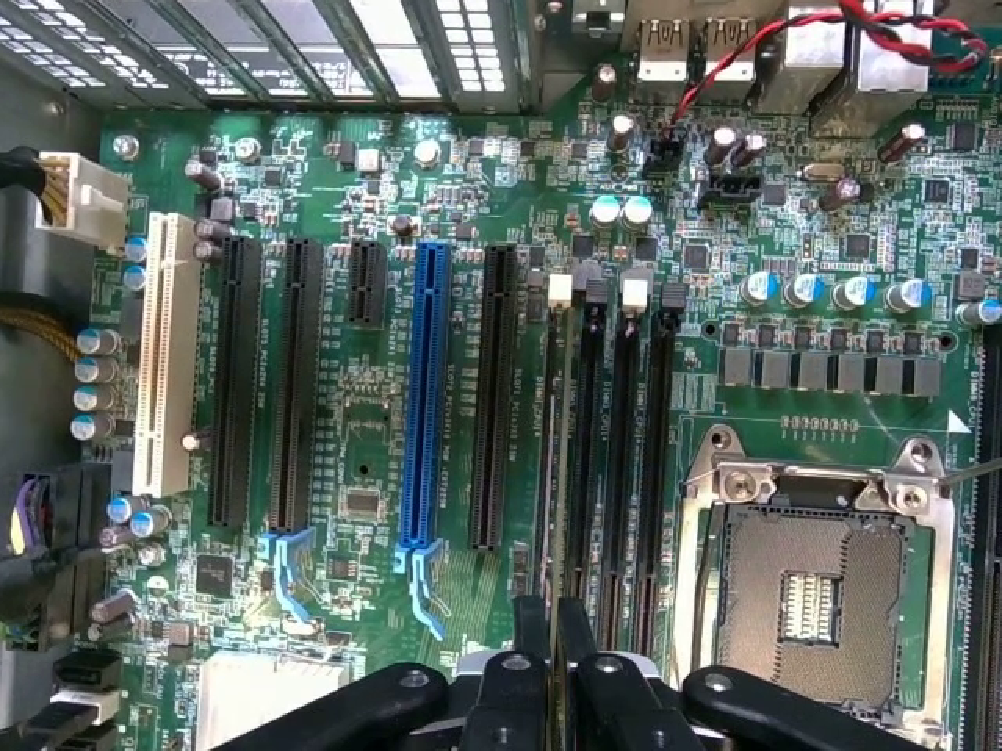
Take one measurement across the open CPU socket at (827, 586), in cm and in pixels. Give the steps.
Real span: about 7.7 cm
Endpoints: (678, 578), (950, 593)
Span in pixels = sqrt((950 - 678)^2 + (593 - 578)^2) = 272 px
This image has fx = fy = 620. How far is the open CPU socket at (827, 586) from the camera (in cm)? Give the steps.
Distance from the camera = focal length * real span / span in pixels = 620 * 7.7 / 272 = 17.6 cm
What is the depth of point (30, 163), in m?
0.158
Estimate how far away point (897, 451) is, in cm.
17.8
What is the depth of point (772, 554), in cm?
18.0
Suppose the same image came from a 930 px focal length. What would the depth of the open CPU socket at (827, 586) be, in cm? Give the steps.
Distance from the camera = focal length * real span / span in pixels = 930 * 7.7 / 272 = 26.3 cm
